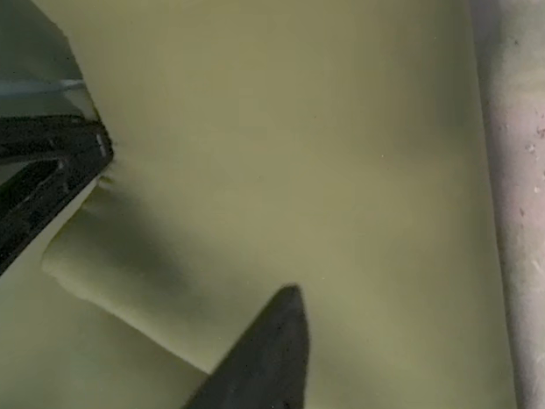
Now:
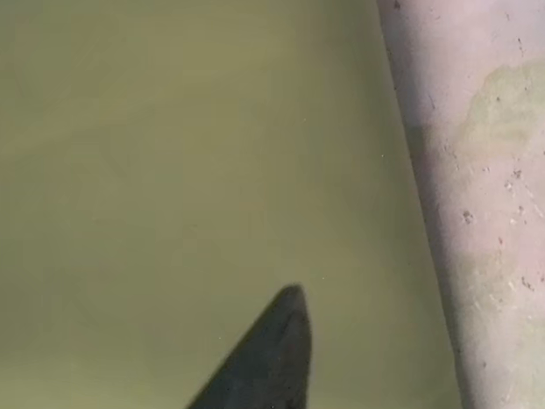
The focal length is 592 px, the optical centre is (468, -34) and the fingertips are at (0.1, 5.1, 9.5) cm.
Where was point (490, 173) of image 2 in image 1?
[507, 132]
